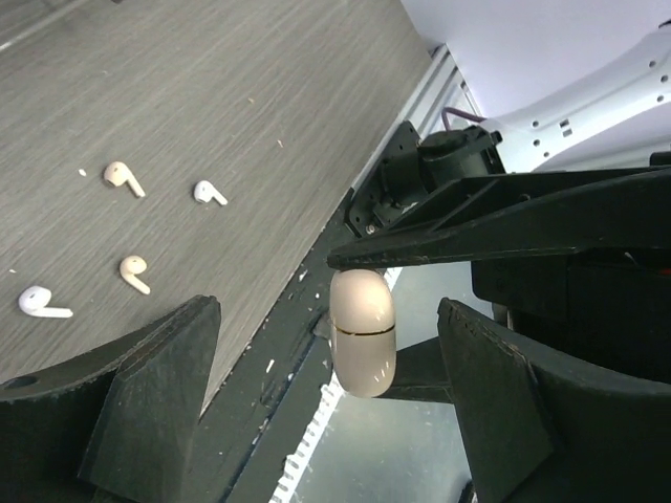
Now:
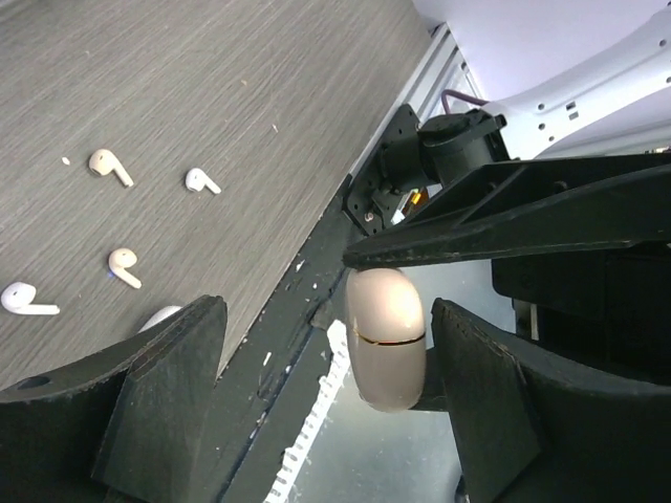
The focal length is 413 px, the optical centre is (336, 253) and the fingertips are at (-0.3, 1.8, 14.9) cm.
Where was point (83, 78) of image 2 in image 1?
[100, 95]
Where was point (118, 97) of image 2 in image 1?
[133, 114]
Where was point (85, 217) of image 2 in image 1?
[99, 225]
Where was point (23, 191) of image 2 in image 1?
[42, 200]
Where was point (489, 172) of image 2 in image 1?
[465, 185]
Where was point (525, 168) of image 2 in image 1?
[496, 181]
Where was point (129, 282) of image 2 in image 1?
[139, 288]
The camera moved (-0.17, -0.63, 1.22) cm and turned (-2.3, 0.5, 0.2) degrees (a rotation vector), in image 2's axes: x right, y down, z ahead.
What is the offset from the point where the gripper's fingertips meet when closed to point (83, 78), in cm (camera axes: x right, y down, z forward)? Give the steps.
Same point in image 1: (100, 95)
Lens distortion: small
Without the rotation = (100, 95) rotated by (2.3, -0.5, -0.2) degrees = (91, 76)
Disparity in x = 91 - 83 = 8 px, too small to triangulate
Depth by eye ~ 28.4 cm
Right of the camera ~ -17.7 cm
Down from the camera ~ -12.3 cm
Offset = (right, down, depth) - fingertips = (-17.7, -12.3, 28.4) - (-0.3, 1.8, 14.9) = (-17.4, -14.1, 13.5) cm
Would the fingertips close on that exact spot? no
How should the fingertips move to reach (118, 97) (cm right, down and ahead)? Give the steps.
Same point in image 1: (133, 114)
Lens distortion: small
Without the rotation = (133, 114) rotated by (2.3, -0.5, -0.2) degrees = (125, 95)
Disparity in x = 125 - 118 = 7 px, too small to triangulate
Depth by eye ~ 30.0 cm
Right of the camera ~ -16.0 cm
Down from the camera ~ -11.5 cm
Offset = (right, down, depth) - fingertips = (-16.0, -11.5, 30.0) - (-0.3, 1.8, 14.9) = (-15.7, -13.3, 15.1) cm
Would the fingertips close on that exact spot? no
